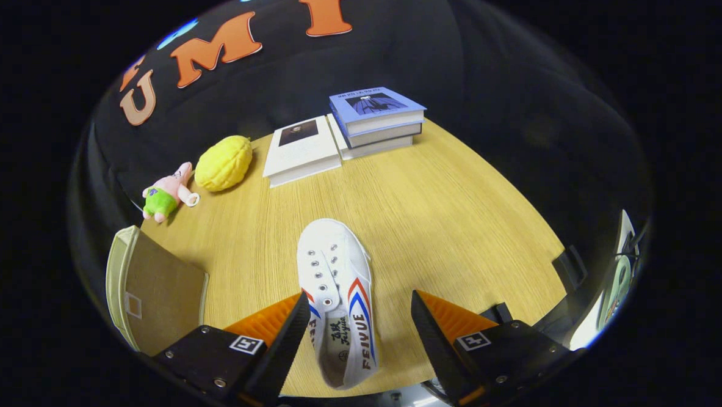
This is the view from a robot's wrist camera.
point (404,313) camera range ... 18.7 centimeters
depth of the yellow plush seen at (224,164) ... 36.4 centimeters
point (364,131) camera range ... 35.2 centimeters
